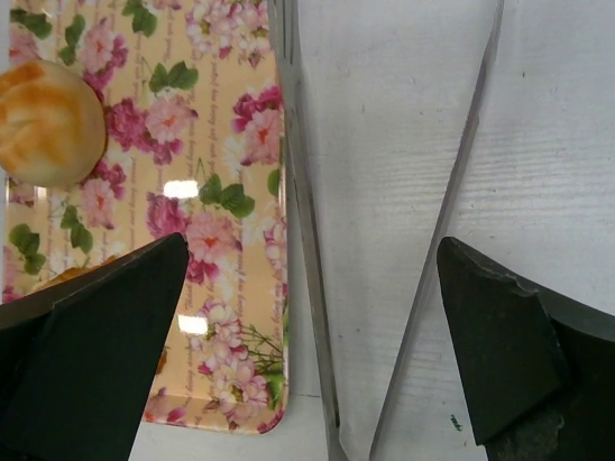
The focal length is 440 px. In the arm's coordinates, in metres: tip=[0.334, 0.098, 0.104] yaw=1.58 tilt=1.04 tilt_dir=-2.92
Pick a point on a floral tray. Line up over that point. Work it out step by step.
Floral tray: at (157, 20)
Spot straight below the gripper: (374, 247)
Gap right in the image ≈ -0.141 m
Gap up in the image ≈ 0.146 m
Image right, in the arm's axes = (cos(yaw), sin(yaw)) = (cos(1.58), sin(1.58)) = (-0.009, 1.000)
Image up, in the arm's axes = (-sin(yaw), cos(yaw)) = (-1.000, -0.009)
Move = gap right × image right + gap up × image up = -0.141 × (-0.009, 1.000) + 0.146 × (-1.000, -0.009) = (-0.145, -0.142) m
Target = tip + move = (0.334, 0.098) + (-0.145, -0.142) = (0.189, -0.044) m
Distance to move = √((-0.145)² + (-0.142)²) = 0.203 m
Lined up before moving (within 0.02 m)? 0.203 ≥ 0.02, so no
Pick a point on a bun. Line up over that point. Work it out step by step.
Bun: at (43, 118)
Spot straight below the gripper: (374, 247)
Gap right in the image ≈ -0.185 m
Gap up in the image ≈ 0.074 m
Image right, in the arm's axes = (cos(yaw), sin(yaw)) = (cos(1.58), sin(1.58)) = (-0.009, 1.000)
Image up, in the arm's axes = (-sin(yaw), cos(yaw)) = (-1.000, -0.009)
Move = gap right × image right + gap up × image up = -0.185 × (-0.009, 1.000) + 0.074 × (-1.000, -0.009) = (-0.072, -0.186) m
Target = tip + move = (0.334, 0.098) + (-0.072, -0.186) = (0.262, -0.088) m
Distance to move = √((-0.072)² + (-0.186)²) = 0.199 m
Lined up before moving (within 0.02 m)? 0.199 ≥ 0.02, so no
